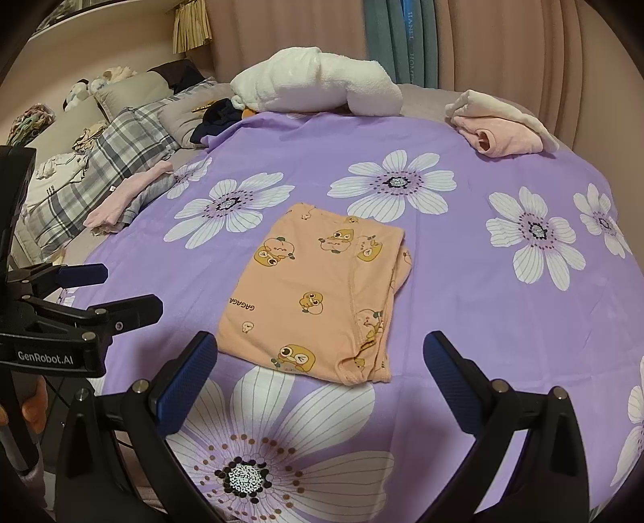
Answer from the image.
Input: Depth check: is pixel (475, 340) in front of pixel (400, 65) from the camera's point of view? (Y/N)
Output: Y.
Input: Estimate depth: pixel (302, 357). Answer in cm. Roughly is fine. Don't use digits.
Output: Twenty centimetres.
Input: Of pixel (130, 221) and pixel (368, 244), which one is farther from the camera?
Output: Pixel (130, 221).
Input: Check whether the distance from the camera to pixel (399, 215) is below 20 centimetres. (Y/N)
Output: N.
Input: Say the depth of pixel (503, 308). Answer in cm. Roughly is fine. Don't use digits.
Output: Twenty-four centimetres.
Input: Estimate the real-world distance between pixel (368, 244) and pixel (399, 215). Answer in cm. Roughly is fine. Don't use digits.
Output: Thirteen centimetres.
